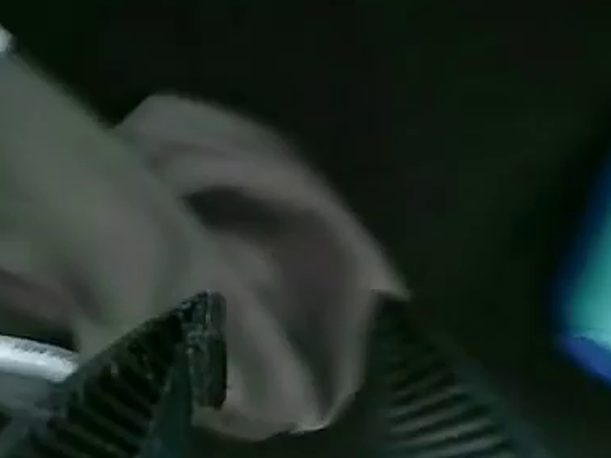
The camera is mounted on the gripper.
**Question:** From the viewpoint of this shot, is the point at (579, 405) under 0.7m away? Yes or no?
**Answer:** yes

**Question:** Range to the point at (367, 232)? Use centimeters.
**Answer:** About 27.8cm.

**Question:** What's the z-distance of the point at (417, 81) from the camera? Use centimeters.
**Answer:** I'd estimate 28.0cm.

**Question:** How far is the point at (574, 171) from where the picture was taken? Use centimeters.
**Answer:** The point at (574, 171) sits about 29.0cm away.

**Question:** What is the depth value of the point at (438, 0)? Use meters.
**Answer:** The depth is 0.281m.

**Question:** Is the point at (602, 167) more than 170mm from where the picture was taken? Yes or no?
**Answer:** yes

